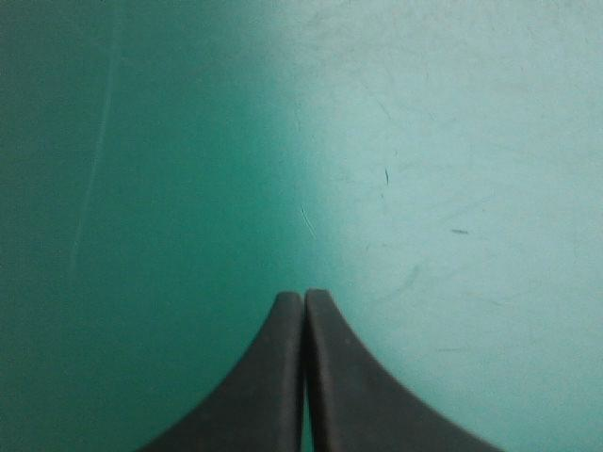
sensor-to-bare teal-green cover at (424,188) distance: 0.270 metres
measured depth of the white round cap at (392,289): white round cap not visible
